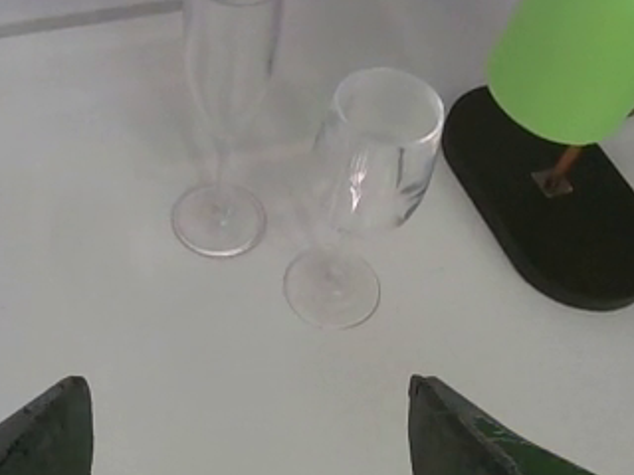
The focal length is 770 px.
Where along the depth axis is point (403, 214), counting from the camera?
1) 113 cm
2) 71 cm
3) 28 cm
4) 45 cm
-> 4
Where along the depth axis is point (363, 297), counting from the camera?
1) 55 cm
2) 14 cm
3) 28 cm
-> 1
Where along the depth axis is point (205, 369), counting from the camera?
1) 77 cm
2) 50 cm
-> 2
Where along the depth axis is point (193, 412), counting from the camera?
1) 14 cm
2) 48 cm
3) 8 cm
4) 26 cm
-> 2
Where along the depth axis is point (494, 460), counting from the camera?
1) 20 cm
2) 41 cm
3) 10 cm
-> 3
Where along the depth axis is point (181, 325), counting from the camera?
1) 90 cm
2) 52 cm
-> 2
